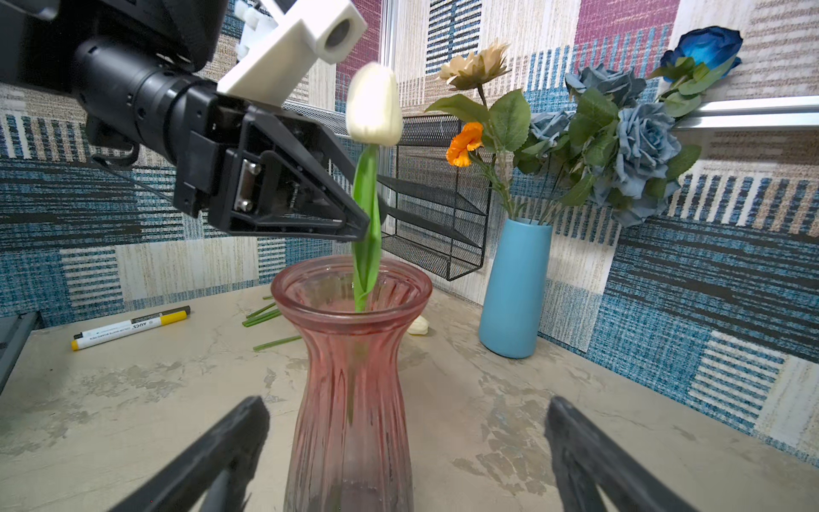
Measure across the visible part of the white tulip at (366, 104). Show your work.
True span ≈ 3.2 cm
Edge pixels: (346, 104), (399, 104)
Apparent span = 399 − 346 = 53 px
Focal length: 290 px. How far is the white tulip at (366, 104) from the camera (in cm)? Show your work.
Distance = focal length × true span ÷ apparent span = 290 × 3.2 ÷ 53 = 17.5 cm
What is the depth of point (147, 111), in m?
0.17
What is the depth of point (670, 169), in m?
0.37
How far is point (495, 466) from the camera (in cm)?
31.1
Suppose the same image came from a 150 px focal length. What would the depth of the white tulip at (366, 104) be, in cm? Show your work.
Distance = focal length × true span ÷ apparent span = 150 × 3.2 ÷ 53 = 9.1 cm
